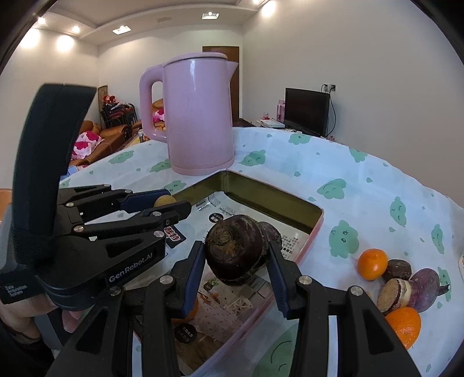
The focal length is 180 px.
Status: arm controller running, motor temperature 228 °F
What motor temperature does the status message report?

The status message reports a motor temperature of 228 °F.

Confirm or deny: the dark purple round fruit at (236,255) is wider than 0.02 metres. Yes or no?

Yes

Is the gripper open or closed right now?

Closed around an object

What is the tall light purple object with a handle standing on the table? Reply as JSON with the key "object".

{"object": "pitcher"}

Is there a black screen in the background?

Yes, there is

